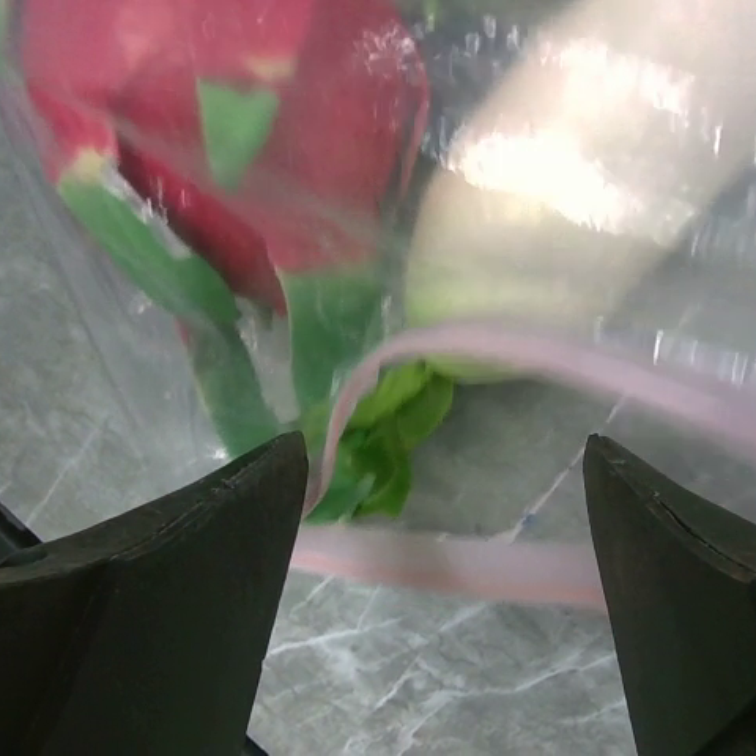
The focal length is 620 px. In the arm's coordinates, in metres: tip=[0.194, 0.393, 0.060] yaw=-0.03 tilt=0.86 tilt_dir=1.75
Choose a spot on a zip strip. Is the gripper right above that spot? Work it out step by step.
Zip strip: pixel (704, 416)
Going straight down, the gripper lands at: (484, 427)
Gap right in the image ≈ 0.066 m
Gap up in the image ≈ 0.005 m
Image right, in the arm's axes = (cos(yaw), sin(yaw)) = (cos(-0.03), sin(-0.03)) = (1.000, -0.030)
Image up, in the arm's axes = (-sin(yaw), cos(yaw)) = (0.030, 1.000)
Move = gap right × image right + gap up × image up = 0.066 × (1.000, -0.030) + 0.005 × (0.030, 1.000) = (0.066, 0.003) m
Target = tip + move = (0.194, 0.393) + (0.066, 0.003) = (0.260, 0.396) m
Distance to move = √(0.066² + 0.003²) = 0.066 m
Lined up (within 0.02 m)? 0.066 ≥ 0.02, so no
